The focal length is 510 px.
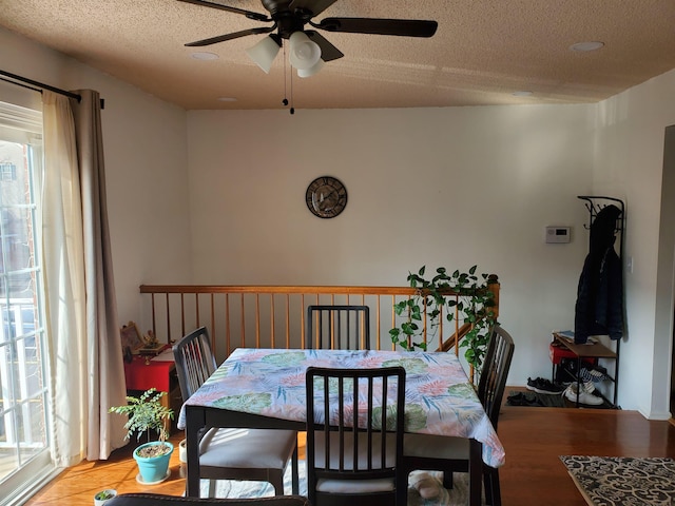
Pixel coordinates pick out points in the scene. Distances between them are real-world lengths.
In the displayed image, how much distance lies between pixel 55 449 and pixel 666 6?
4.13 meters

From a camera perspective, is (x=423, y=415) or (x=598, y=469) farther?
(x=598, y=469)

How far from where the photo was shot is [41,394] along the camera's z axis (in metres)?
3.07

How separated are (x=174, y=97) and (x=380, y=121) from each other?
1.97m

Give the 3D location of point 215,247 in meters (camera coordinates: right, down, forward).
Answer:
(-1.28, -0.06, 5.36)

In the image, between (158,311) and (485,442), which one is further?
(158,311)

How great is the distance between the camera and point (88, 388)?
3.19 m

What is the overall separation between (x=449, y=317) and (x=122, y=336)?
235 centimetres

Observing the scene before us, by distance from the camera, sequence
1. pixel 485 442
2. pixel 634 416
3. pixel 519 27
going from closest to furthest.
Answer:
pixel 485 442 → pixel 519 27 → pixel 634 416

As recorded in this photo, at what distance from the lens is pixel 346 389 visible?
90.5 inches

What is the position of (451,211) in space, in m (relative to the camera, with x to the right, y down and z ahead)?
(1.15, -0.42, 5.15)

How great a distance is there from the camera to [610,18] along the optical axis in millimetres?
2604

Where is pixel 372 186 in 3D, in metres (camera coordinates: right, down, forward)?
(0.36, -0.68, 5.19)

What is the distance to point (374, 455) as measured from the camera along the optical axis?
226 centimetres

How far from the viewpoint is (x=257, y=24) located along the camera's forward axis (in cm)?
273

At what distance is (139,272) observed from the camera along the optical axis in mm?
4098

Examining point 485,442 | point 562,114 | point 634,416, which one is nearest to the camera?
point 485,442

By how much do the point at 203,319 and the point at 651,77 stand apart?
4.53 m

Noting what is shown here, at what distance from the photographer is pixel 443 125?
200 inches

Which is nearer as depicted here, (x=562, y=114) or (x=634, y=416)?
(x=634, y=416)

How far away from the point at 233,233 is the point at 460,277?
2.55 metres

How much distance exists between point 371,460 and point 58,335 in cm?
210

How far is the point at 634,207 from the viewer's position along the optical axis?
419cm
